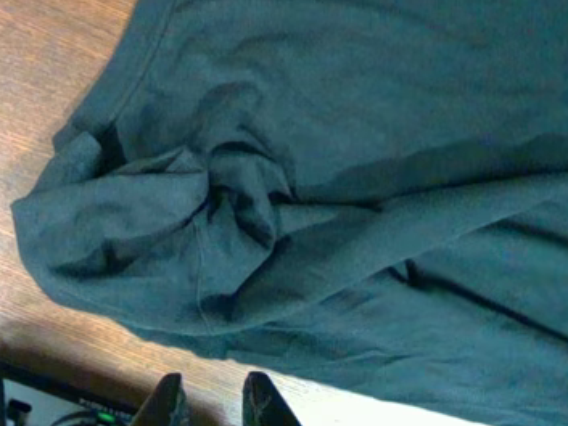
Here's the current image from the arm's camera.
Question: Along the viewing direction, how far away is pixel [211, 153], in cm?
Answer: 34.7 centimeters

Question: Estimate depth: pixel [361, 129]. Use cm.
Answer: 36.8 centimeters

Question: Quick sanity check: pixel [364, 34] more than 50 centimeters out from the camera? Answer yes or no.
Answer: no

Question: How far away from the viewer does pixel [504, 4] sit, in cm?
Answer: 37.6 centimeters

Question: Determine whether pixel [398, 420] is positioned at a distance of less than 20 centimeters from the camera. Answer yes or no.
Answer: no

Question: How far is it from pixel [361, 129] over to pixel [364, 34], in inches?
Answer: 2.5 inches

